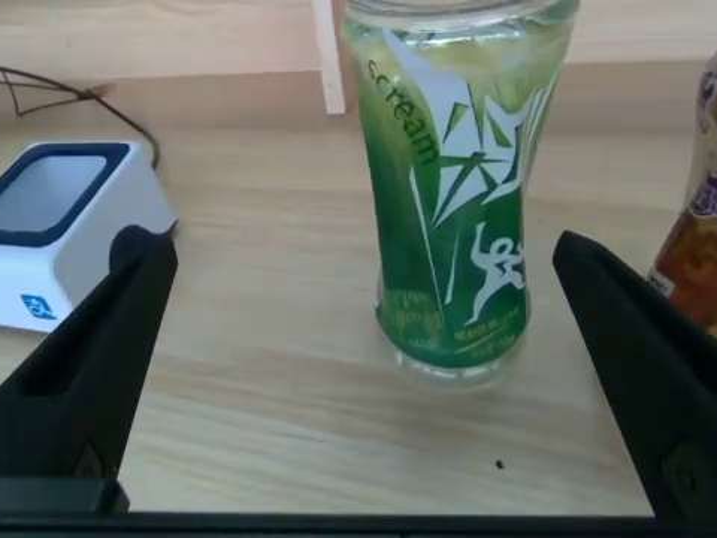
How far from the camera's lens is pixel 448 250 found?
0.578 ft

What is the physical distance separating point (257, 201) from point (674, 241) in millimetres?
271

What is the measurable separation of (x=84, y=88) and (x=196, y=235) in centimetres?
40.8

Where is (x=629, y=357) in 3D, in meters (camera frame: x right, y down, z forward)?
(0.050, 0.017, 0.094)

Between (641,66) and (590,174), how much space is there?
166 millimetres

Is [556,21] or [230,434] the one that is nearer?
[556,21]

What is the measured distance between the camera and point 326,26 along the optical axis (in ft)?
1.331

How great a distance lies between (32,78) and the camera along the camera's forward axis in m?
0.631

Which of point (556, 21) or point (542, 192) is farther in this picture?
point (542, 192)

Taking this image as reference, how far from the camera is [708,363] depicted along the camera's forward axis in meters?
0.083

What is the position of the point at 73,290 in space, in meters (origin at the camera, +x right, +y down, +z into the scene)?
(-0.156, 0.012, 0.261)

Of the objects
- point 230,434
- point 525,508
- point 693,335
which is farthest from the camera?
point 230,434

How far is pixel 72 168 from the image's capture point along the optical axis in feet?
0.989

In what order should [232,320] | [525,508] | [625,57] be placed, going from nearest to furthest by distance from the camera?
[525,508] → [232,320] → [625,57]

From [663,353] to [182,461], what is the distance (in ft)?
0.663

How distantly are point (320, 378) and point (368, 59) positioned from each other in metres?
0.157

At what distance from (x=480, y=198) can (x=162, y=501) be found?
7.11 inches

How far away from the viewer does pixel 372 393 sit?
23.4 centimetres

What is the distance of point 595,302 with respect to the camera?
10.6 cm

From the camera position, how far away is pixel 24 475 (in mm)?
62

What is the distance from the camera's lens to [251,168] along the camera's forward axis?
403 mm

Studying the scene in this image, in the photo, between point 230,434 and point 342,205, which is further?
point 342,205

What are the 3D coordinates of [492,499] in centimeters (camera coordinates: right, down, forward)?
(5.2, 9.0, 19.3)
